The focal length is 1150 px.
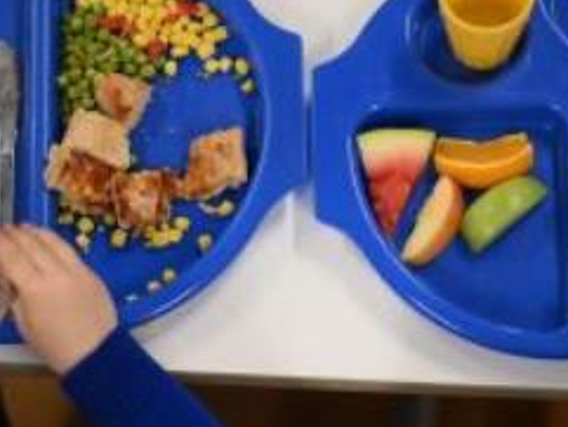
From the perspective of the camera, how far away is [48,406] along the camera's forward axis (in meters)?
1.67

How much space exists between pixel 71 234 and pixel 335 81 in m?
0.27

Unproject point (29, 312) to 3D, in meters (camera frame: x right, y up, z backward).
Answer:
(-0.21, -0.08, -0.96)

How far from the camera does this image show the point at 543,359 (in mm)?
960

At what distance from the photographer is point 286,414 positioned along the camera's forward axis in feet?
5.42

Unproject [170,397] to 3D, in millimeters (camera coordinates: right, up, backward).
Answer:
(-94, -152, -951)

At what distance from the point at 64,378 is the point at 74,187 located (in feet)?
0.56

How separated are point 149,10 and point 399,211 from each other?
12.0 inches

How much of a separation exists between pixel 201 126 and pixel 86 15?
154 millimetres

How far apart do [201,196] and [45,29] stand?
8.5 inches

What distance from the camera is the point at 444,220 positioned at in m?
0.99

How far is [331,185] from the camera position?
1.00m

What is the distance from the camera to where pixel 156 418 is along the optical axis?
3.12 ft

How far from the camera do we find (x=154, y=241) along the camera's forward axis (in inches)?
40.6

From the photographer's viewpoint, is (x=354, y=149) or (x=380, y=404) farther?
(x=380, y=404)

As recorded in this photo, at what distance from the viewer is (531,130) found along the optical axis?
1041mm

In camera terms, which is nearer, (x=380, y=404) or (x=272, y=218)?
(x=272, y=218)

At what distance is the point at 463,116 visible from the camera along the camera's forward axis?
3.39 ft

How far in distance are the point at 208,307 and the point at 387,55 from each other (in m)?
0.28

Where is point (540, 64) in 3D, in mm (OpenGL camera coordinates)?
(230, 133, -1023)

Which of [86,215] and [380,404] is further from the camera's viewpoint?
[380,404]
